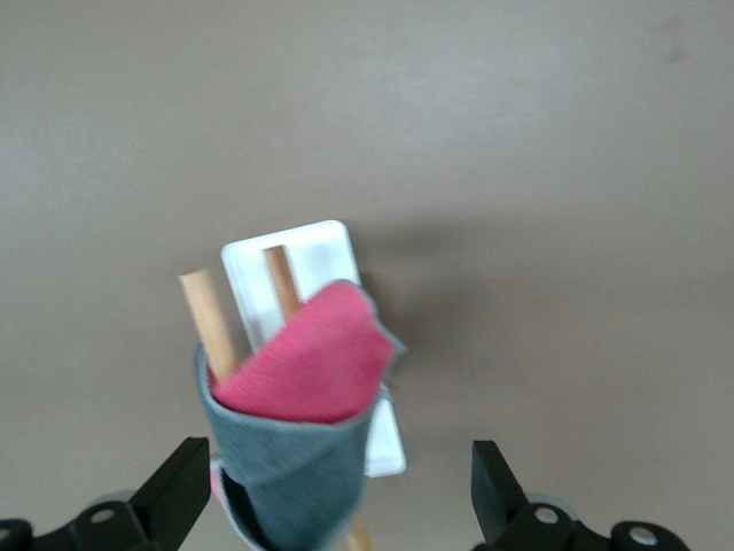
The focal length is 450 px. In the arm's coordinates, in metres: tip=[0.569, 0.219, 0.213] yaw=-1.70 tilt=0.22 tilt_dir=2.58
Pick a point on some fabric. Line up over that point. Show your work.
Fabric: pixel (289, 427)
Where the gripper would land: (374, 312)
Offset right in the picture ≈ -0.045 m
Offset up in the picture ≈ -0.048 m
Picture right, in the arm's axes = (cos(yaw), sin(yaw)) = (cos(-1.70), sin(-1.70)) = (-0.129, -0.992)
Picture up, in the arm's axes = (-sin(yaw), cos(yaw)) = (0.992, -0.129)
Move = offset right × picture right + offset up × picture up = -0.045 × (-0.129, -0.992) + (-0.048) × (0.992, -0.129) = (-0.042, 0.051) m
New position = tip + move = (0.569, 0.219) + (-0.042, 0.051) = (0.527, 0.270) m
Length of the move = √((-0.042)² + 0.051²) = 0.066 m
Already lined up (within 0.02 m)? 0.066 ≥ 0.02, so no
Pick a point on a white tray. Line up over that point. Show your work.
White tray: pixel (319, 251)
Where the gripper would land: (374, 312)
Offset right in the picture ≈ -0.052 m
Offset up in the picture ≈ 0.026 m
Picture right, in the arm's axes = (cos(yaw), sin(yaw)) = (cos(-1.70), sin(-1.70)) = (-0.129, -0.992)
Picture up, in the arm's axes = (-sin(yaw), cos(yaw)) = (0.992, -0.129)
Move = offset right × picture right + offset up × picture up = -0.052 × (-0.129, -0.992) + 0.026 × (0.992, -0.129) = (0.033, 0.048) m
New position = tip + move = (0.569, 0.219) + (0.033, 0.048) = (0.602, 0.267) m
Length of the move = √(0.033² + 0.048²) = 0.058 m
Already lined up (within 0.02 m)? 0.058 ≥ 0.02, so no
